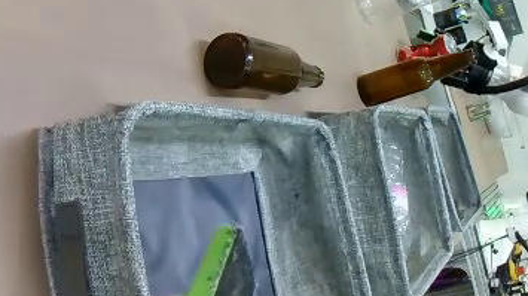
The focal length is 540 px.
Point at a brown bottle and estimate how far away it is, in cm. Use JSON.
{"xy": [237, 61], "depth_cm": 49.0}
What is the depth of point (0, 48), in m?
0.31
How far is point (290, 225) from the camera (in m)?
0.52
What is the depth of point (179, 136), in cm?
41.4
